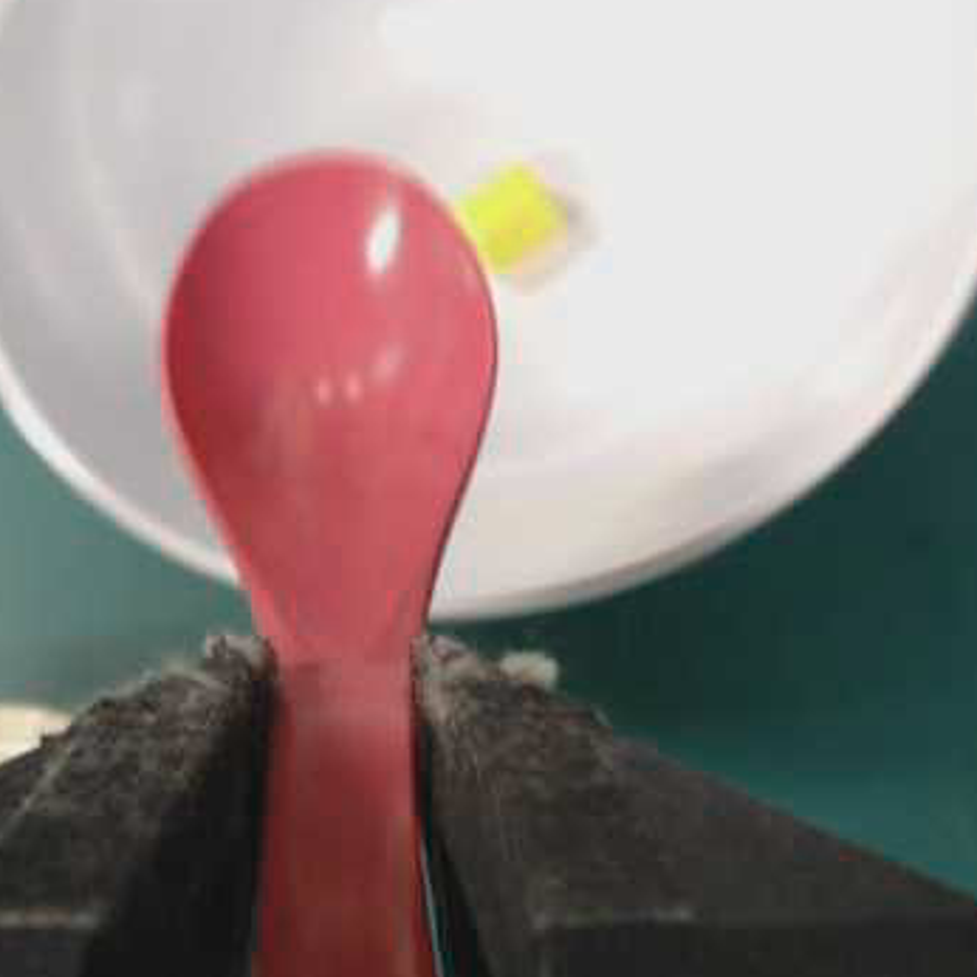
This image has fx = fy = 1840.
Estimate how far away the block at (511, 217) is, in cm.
31.4
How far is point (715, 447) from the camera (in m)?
0.275
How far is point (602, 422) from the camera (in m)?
0.299
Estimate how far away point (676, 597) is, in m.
0.306
